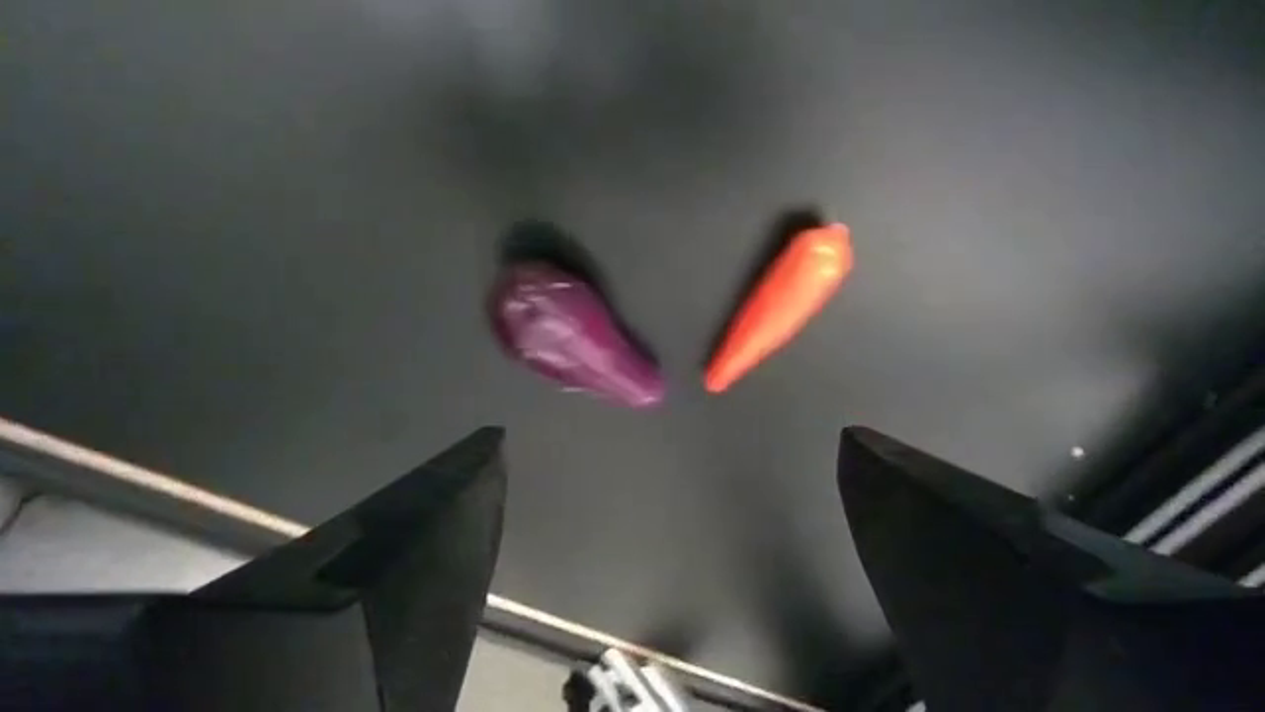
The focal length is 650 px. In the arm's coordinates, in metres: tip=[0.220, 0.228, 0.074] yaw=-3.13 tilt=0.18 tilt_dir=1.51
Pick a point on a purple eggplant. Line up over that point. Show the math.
Purple eggplant: pixel (556, 325)
Going straight down, the gripper lands at: (671, 271)
Offset right in the picture ~ -0.029 m
Offset up in the picture ~ -0.003 m
Picture right, in the arm's axes = (cos(yaw), sin(yaw)) = (cos(-3.13), sin(-3.13)) = (-1.000, -0.012)
Picture up, in the arm's axes = (-sin(yaw), cos(yaw)) = (0.012, -1.000)
Move = offset right * picture right + offset up * picture up = -0.029 * (-1.000, -0.012) + (-0.003) * (0.012, -1.000) = (0.029, 0.003) m
Goal = tip + move = (0.220, 0.228) + (0.029, 0.003) = (0.249, 0.231) m
Distance to move = sqrt(0.029**2 + 0.003**2) = 0.029 m
Already lined up (within 0.02 m)? 0.029 >= 0.02, so no
